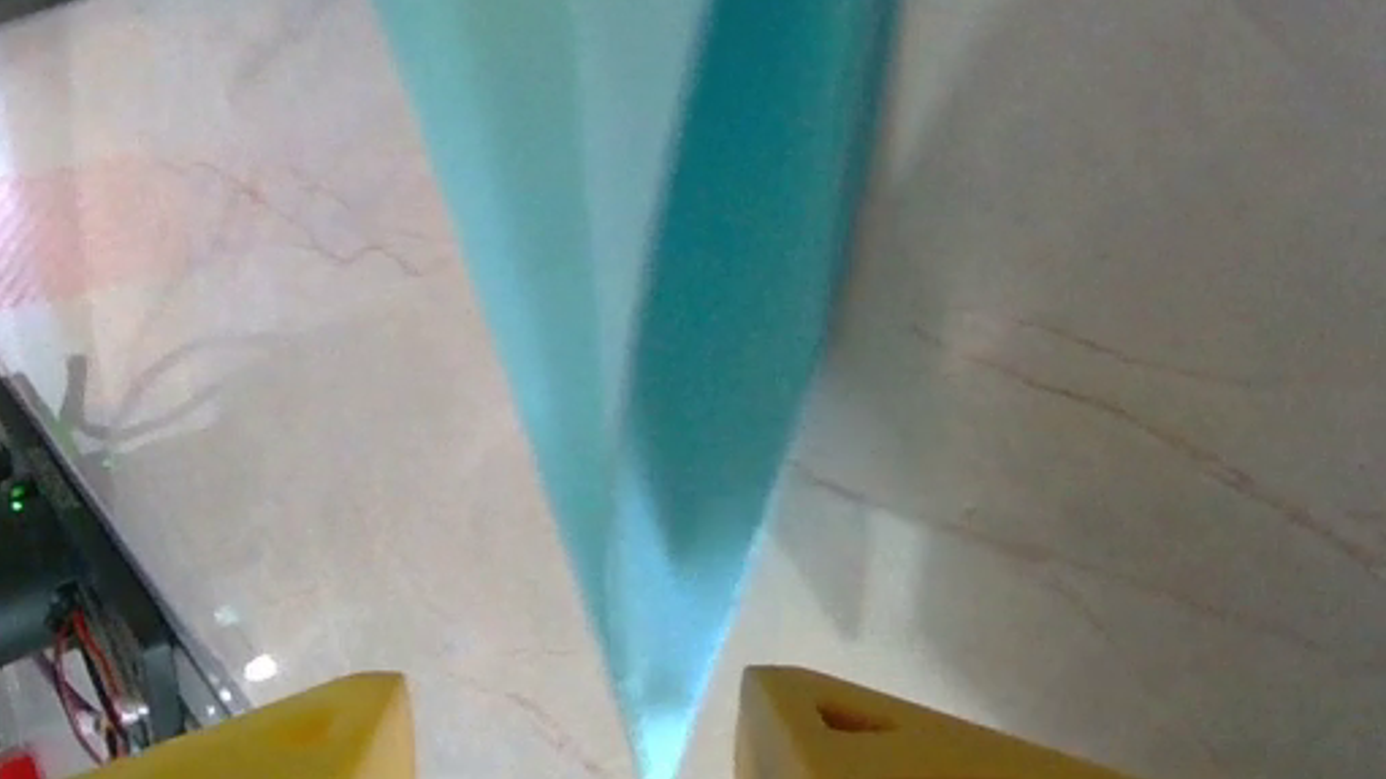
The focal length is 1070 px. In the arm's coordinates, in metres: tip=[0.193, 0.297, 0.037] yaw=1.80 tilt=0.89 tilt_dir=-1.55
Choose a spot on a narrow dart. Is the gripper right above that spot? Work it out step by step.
Narrow dart: at (652, 215)
Going straight down, the gripper lands at: (786, 610)
Offset right in the picture ≈ -0.017 m
Offset up in the picture ≈ 0.039 m
Picture right, in the arm's axes = (cos(yaw), sin(yaw)) = (cos(1.80), sin(1.80)) = (-0.227, 0.974)
Picture up, in the arm's axes = (-sin(yaw), cos(yaw)) = (-0.974, -0.227)
Move = offset right * picture right + offset up * picture up = -0.017 * (-0.227, 0.974) + 0.039 * (-0.974, -0.227) = (-0.034, -0.025) m
New position = tip + move = (0.193, 0.297) + (-0.034, -0.025) = (0.159, 0.272) m
Distance to move = sqrt((-0.034)^2 + (-0.025)^2) = 0.042 m
Lined up (within 0.02 m)? 0.042 >= 0.02, so no
